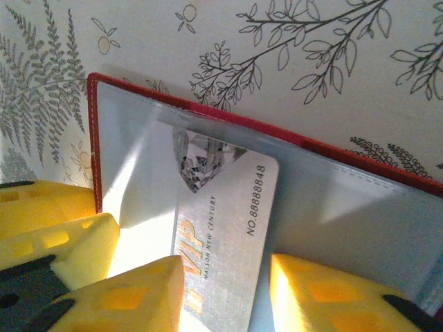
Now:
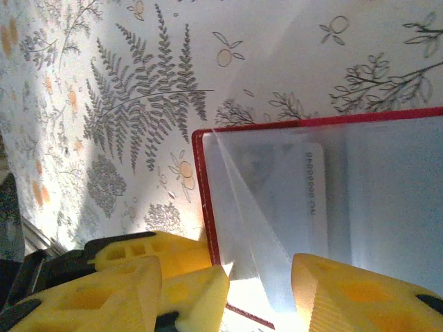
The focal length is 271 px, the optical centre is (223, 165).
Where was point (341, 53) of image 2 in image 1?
[194, 41]
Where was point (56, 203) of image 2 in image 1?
out of view
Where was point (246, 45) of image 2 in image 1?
[120, 32]
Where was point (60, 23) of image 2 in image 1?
out of view
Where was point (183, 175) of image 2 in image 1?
[83, 166]
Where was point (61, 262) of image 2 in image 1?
moved
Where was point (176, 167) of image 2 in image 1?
[77, 158]
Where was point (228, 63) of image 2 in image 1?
[108, 51]
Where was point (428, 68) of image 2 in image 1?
[257, 55]
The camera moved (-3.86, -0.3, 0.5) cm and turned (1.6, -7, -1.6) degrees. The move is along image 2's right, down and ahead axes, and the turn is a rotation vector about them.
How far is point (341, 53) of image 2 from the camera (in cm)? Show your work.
Match in image 1: (194, 41)
Lens distortion: small
Corrected for the turn = (194, 41) rotated by (-1.6, 7, 1.6) degrees = (231, 50)
Shift in x = 231 - 341 = -110 px
Pixels from centre = 231 - 223 = 8 px
Depth = (focal length * move right - pixels from centre * move ahead) / shift = (271 * (-3.86) - 8 * 0.5) / (-110) = (-1046.06 - 4) / (-110) = -1050.06 / (-110) = 9.5 cm
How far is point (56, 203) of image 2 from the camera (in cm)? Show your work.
Match in image 1: out of view, so can't triangulate
Depth by eye: about 34.0 cm
